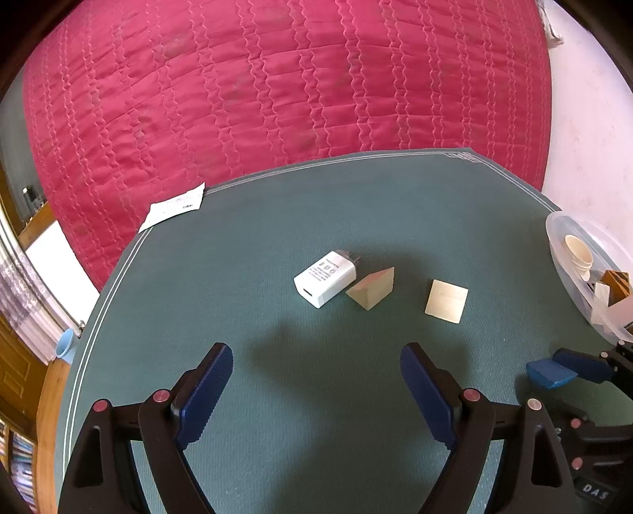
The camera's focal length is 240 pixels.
<question>Distance of the point at (160, 229) from the lens?
Options: 18.7cm | 36.4cm | 70.9cm</question>
<answer>36.4cm</answer>
<question>The point at (356, 370) is how far from the camera?
Options: 15.4cm | 21.7cm</question>
<answer>15.4cm</answer>
<question>camera to the point at (246, 353) distance pls
Options: 30.8cm | 10.0cm | 17.5cm | 5.7cm</question>
<answer>17.5cm</answer>
<question>If I'm looking through this camera, how far away is the point at (243, 125)?
Options: 68.5cm | 41.9cm</question>
<answer>41.9cm</answer>
<question>Which one is more distant from the lens: the point at (391, 321) or the point at (199, 172)?
Options: the point at (199, 172) | the point at (391, 321)</question>
<answer>the point at (199, 172)</answer>
